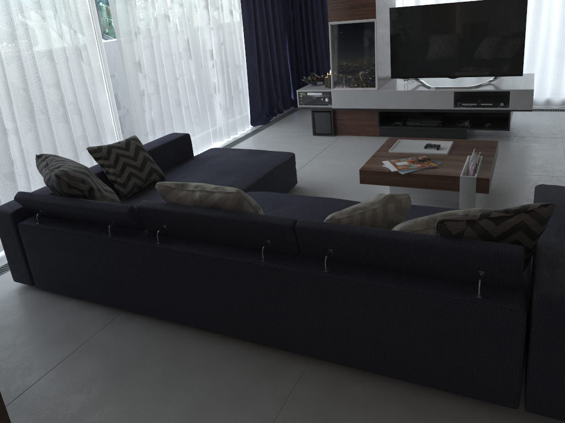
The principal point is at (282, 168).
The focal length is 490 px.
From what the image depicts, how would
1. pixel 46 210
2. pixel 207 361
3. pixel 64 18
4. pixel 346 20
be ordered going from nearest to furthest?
pixel 207 361 < pixel 46 210 < pixel 64 18 < pixel 346 20

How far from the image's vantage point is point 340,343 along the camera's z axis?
193 centimetres

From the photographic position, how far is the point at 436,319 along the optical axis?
1.70 m

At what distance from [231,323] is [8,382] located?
3.24 ft

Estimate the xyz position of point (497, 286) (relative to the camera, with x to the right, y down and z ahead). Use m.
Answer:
(0.74, 0.41, 1.67)

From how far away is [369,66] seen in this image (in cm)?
493

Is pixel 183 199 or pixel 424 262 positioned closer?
pixel 424 262

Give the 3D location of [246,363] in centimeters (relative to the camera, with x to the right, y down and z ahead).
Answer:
(-15, 83, 207)

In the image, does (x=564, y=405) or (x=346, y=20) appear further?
(x=346, y=20)

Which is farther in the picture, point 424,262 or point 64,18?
point 64,18

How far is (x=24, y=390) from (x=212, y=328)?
807mm

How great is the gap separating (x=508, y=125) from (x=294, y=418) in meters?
3.66

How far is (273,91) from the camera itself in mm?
6407

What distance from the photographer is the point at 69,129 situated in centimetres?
368

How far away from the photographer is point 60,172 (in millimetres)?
2436

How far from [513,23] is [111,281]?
13.2ft

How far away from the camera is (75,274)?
2.56 metres

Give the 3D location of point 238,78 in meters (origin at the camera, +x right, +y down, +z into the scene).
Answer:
(-0.51, -1.05, 5.68)

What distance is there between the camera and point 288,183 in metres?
3.78

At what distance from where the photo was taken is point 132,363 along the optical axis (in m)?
2.14

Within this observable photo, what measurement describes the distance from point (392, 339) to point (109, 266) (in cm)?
141

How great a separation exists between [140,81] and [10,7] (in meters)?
1.22

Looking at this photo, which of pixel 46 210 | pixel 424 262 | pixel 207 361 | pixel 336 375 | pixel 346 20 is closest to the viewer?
pixel 424 262
